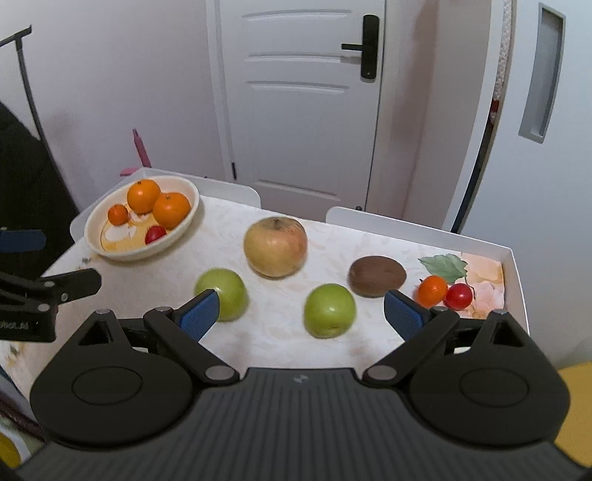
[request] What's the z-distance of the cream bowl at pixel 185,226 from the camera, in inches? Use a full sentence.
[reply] From the viewpoint of this photo, the cream bowl at pixel 185,226 is 14.3 in away.
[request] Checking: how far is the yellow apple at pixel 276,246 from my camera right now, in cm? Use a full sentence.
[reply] The yellow apple at pixel 276,246 is at a depth of 29.4 cm.
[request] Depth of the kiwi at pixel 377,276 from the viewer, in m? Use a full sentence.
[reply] In camera coordinates, the kiwi at pixel 377,276 has a depth of 0.288 m.
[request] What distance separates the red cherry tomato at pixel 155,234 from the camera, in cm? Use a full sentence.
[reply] From where the picture was taken, the red cherry tomato at pixel 155,234 is about 34.5 cm away.
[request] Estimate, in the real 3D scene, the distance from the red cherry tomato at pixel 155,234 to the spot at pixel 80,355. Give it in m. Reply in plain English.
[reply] Straight-line distance, the red cherry tomato at pixel 155,234 to the spot at pixel 80,355: 0.327 m.
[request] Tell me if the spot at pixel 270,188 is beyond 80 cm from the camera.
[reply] Yes
